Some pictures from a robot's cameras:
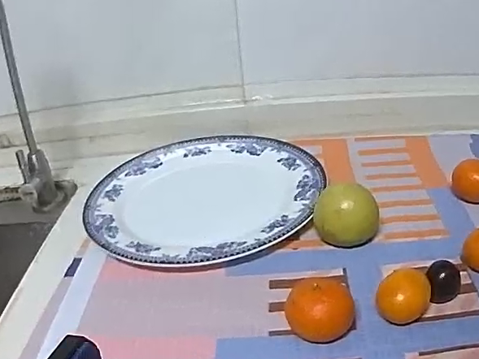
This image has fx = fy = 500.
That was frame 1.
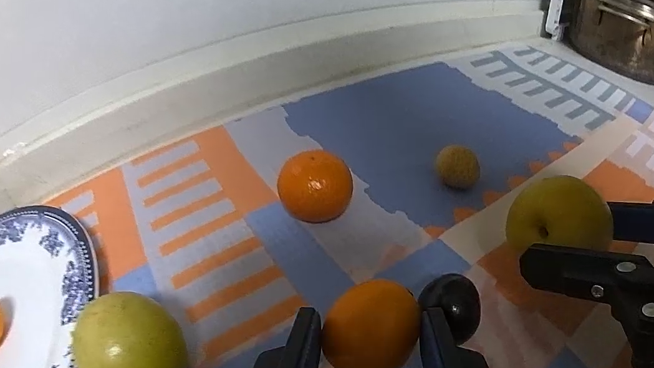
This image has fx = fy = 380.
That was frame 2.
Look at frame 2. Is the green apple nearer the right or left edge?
left
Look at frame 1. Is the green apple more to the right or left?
right
